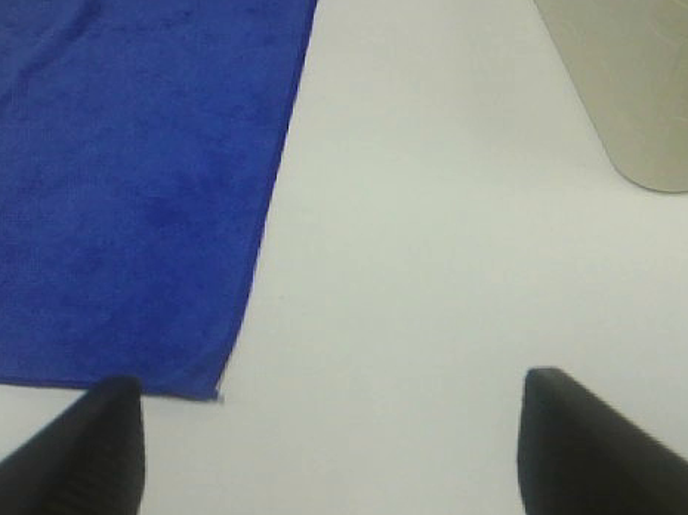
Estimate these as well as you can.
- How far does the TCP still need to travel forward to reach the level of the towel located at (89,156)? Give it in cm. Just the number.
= 37.3
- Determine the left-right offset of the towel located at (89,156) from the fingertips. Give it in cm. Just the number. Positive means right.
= -14.7
